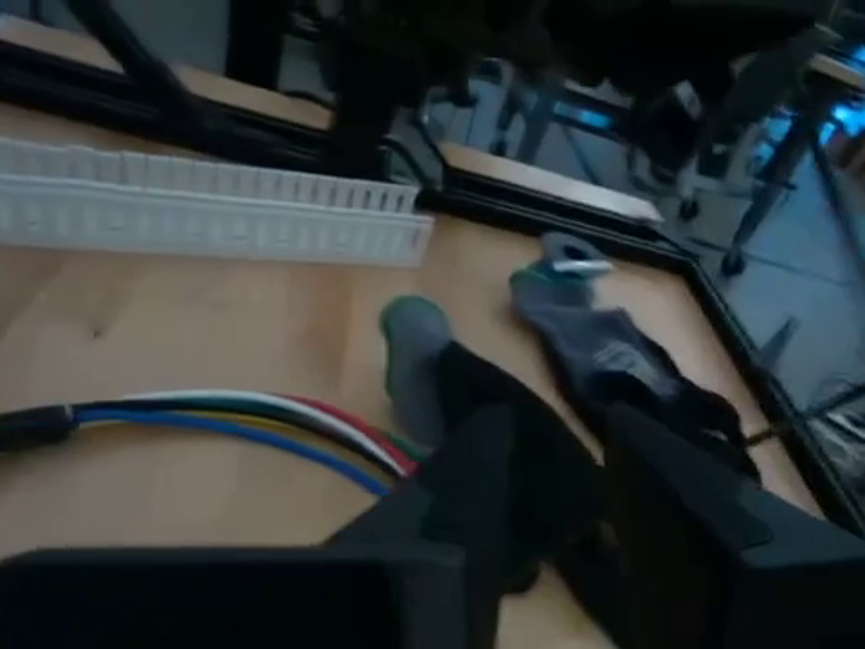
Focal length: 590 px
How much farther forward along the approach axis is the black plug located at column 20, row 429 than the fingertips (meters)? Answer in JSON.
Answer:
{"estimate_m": 0.124}
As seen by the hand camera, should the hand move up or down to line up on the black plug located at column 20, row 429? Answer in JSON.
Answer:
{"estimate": "down"}
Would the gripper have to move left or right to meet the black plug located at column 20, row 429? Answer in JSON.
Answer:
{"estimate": "left"}
